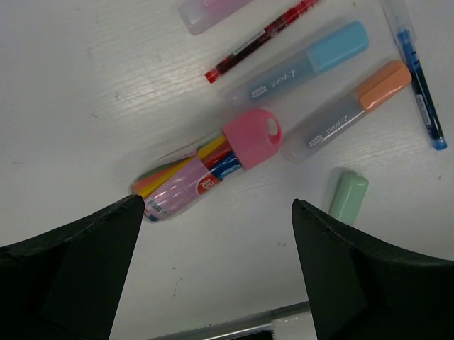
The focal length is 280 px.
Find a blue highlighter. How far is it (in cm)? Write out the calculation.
Position in the image: (349, 40)
Endpoints: (233, 106), (366, 32)
Apparent span = sqrt((366 - 233)**2 + (106 - 32)**2) = 152 px
Real span ~ 11.6 cm
Depth = focal length * real span / apparent span = 280 * 11.6 / 152 = 21.4 cm
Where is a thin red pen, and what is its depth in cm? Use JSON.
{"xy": [295, 12], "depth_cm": 21.1}
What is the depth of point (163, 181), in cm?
22.1
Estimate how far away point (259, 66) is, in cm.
22.7
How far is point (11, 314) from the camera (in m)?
0.063
